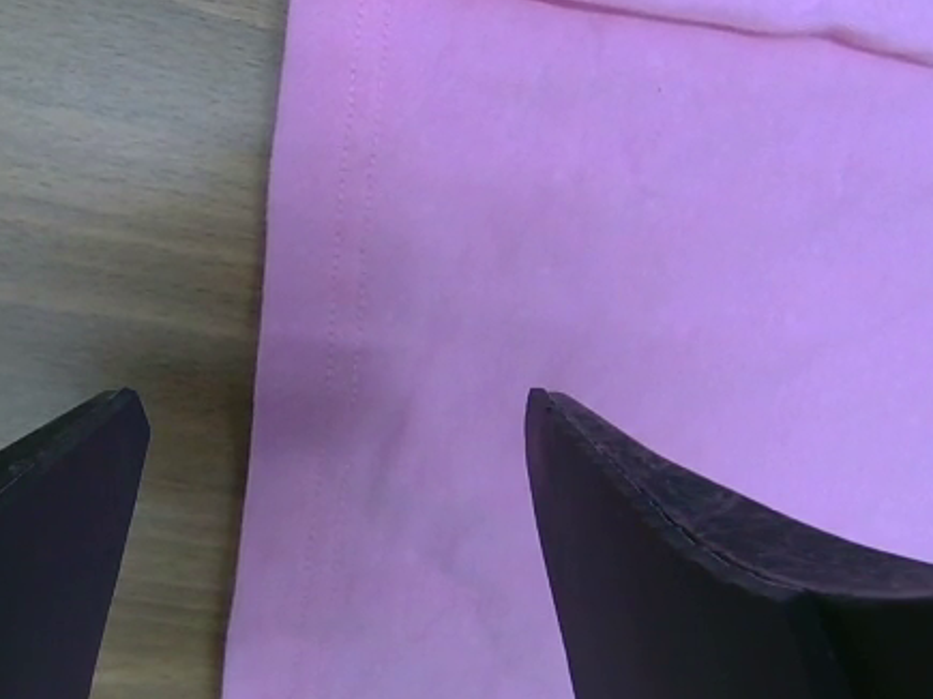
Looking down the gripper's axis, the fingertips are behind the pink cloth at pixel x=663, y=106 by 77mm.
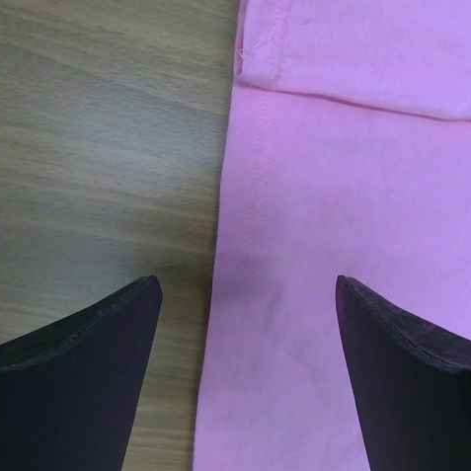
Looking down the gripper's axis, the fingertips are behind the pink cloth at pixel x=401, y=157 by 76mm.
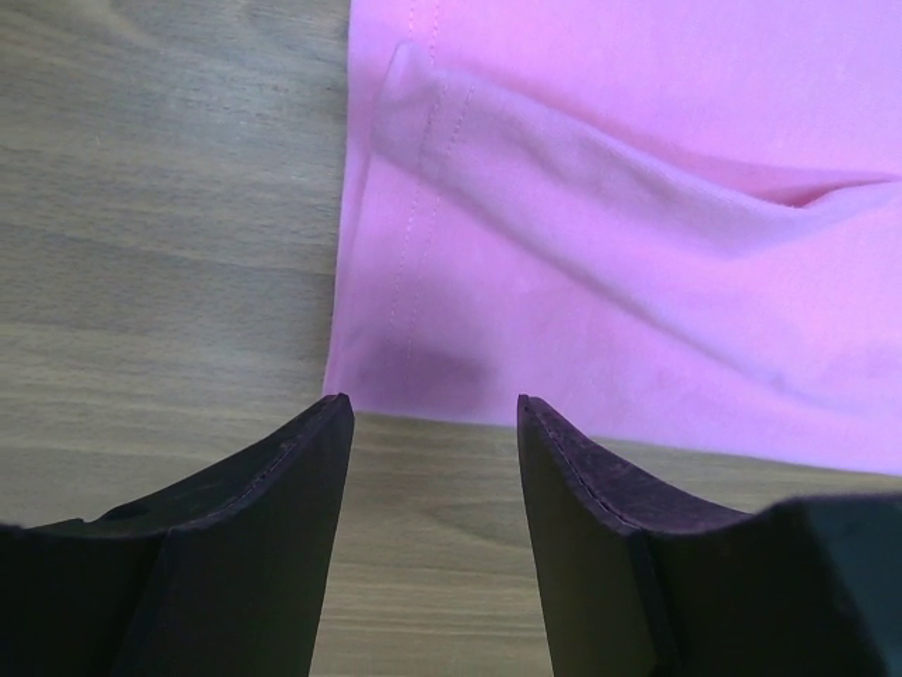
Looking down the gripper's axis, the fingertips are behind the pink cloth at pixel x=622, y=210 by 51mm.
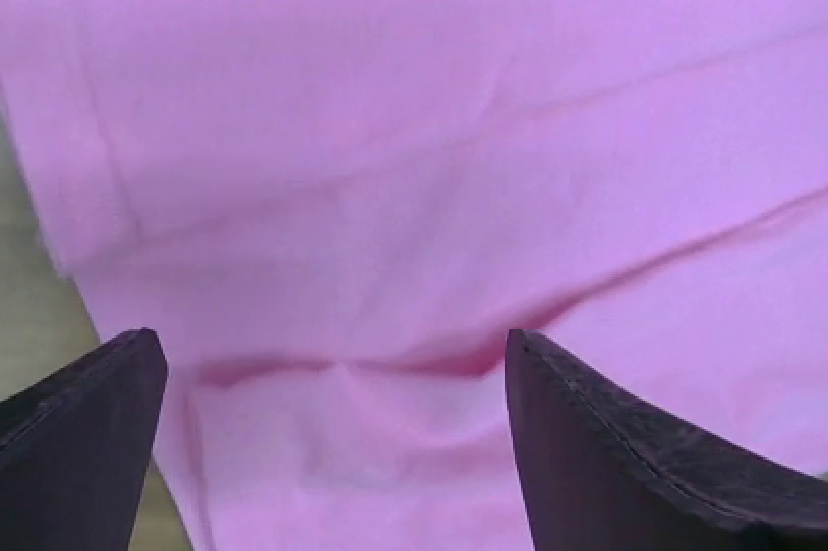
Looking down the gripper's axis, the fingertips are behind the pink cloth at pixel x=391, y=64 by 88mm.
